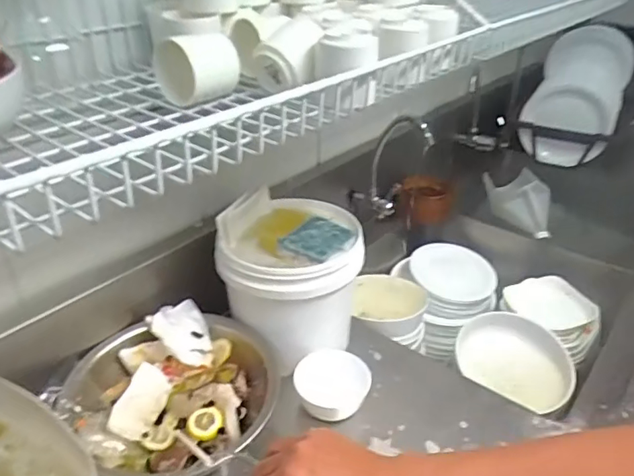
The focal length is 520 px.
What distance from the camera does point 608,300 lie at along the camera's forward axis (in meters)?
1.15

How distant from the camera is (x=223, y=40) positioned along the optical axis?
0.52 metres

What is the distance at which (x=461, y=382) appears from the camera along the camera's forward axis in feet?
2.56

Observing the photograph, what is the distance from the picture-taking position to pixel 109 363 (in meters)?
0.74

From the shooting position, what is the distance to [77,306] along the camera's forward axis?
74.9cm

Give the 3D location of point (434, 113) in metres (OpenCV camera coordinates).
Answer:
(0.334, -0.355, 1.487)

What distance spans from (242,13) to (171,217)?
1.073 ft

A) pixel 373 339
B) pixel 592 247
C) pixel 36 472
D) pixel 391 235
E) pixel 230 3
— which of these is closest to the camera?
pixel 36 472

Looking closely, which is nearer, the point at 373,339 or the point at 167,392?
the point at 167,392

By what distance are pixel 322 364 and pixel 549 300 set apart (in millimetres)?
582

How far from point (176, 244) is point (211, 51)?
394mm

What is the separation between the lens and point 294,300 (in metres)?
0.73

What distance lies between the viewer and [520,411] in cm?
74.7

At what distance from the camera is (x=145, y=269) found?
787 millimetres

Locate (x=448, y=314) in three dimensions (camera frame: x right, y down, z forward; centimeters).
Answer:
(28.4, 16.6, 112.6)

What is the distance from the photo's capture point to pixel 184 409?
71.2 cm

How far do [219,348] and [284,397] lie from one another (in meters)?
0.13

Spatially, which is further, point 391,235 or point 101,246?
point 391,235

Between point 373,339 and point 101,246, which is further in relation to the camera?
point 373,339

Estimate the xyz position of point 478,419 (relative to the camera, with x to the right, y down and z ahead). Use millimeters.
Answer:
(226, 253, 730)

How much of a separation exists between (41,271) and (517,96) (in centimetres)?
186.1

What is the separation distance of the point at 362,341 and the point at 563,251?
1.796 feet

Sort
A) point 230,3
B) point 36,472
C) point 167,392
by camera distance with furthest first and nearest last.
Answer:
point 167,392 → point 230,3 → point 36,472
